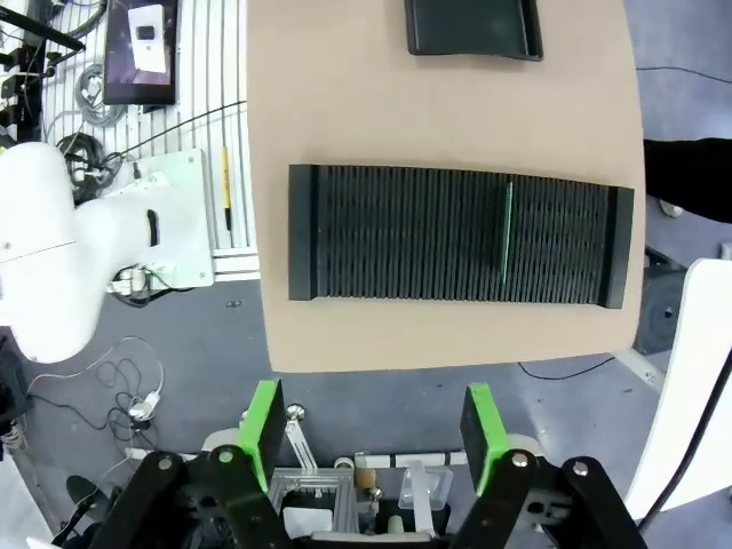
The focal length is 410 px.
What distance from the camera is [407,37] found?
46.8 centimetres

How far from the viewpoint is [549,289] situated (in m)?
0.548

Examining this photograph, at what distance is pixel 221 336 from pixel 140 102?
3.676 ft

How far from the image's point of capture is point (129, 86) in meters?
0.560

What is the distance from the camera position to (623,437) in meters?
1.659

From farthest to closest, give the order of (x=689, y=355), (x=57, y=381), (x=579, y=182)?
(x=57, y=381), (x=689, y=355), (x=579, y=182)

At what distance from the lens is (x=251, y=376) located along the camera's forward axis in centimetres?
159.1

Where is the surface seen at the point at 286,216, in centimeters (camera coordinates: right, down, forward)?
(-11.2, -9.5, 55.7)

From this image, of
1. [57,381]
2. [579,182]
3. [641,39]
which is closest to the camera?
[579,182]

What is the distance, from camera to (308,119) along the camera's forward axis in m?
0.528

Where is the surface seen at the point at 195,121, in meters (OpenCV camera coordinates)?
(-0.310, -0.294, 0.655)

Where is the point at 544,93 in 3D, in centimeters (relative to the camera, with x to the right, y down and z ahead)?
(25.6, -27.5, 50.6)

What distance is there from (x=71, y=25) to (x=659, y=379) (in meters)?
1.517

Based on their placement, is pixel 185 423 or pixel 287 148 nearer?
pixel 287 148

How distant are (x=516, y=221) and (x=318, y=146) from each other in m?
0.288

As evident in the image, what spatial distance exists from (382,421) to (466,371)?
404 millimetres

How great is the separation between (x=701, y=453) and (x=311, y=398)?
4.561ft

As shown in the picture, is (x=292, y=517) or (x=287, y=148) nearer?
(x=287, y=148)

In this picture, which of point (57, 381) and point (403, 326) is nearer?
point (403, 326)

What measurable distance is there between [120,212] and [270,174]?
0.216m

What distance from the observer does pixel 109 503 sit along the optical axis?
177.3 cm

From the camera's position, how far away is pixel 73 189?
64.2cm

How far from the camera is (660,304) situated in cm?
106.1
